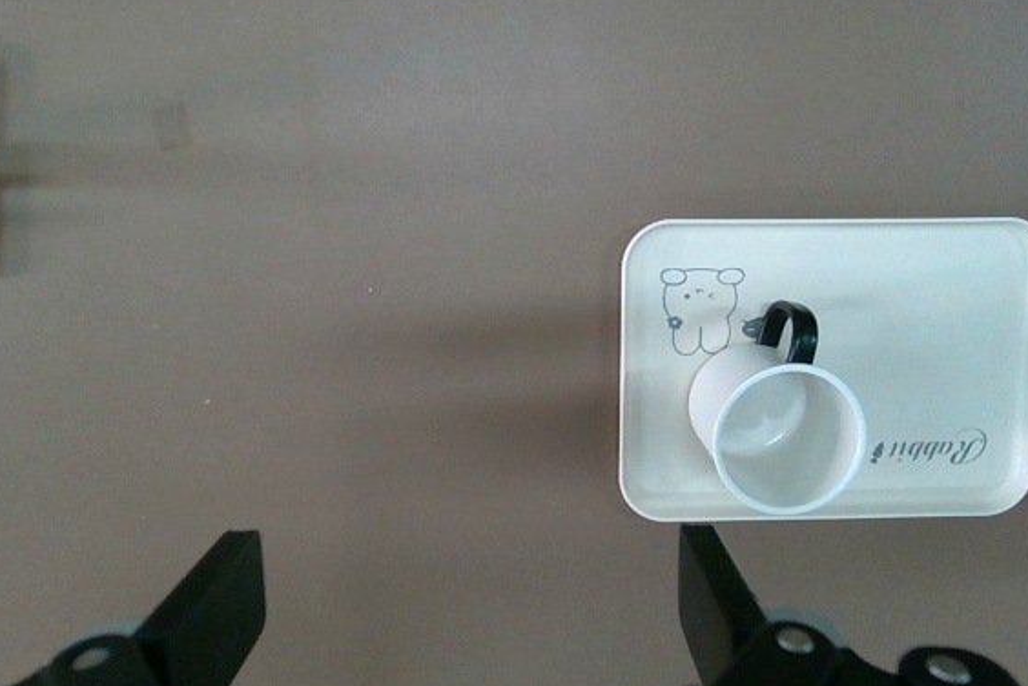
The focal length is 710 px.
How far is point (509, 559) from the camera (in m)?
0.523
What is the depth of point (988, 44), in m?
0.485
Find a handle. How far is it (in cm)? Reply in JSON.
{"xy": [802, 342], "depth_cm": 43.2}
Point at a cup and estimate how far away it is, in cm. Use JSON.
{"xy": [779, 424], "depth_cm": 51.3}
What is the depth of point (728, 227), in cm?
49.5
